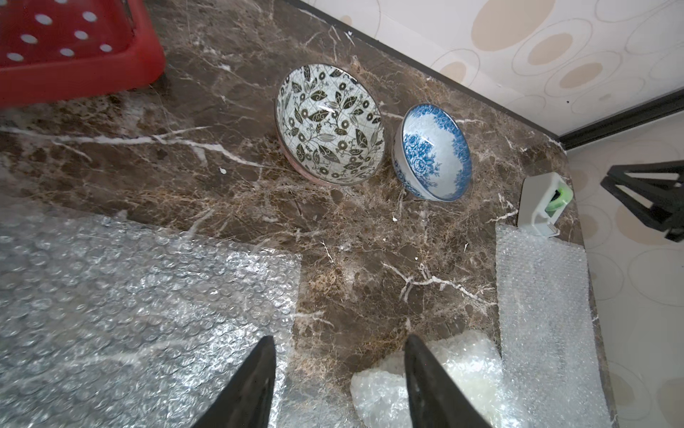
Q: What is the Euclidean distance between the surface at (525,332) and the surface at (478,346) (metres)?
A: 0.237 m.
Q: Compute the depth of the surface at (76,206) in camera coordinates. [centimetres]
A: 18.0 cm.
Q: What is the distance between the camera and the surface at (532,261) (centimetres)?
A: 41.8 cm.
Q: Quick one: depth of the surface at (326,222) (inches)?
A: 10.6 in.
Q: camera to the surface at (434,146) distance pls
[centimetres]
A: 33.6 cm.
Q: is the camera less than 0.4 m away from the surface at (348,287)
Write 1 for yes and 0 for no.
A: 1
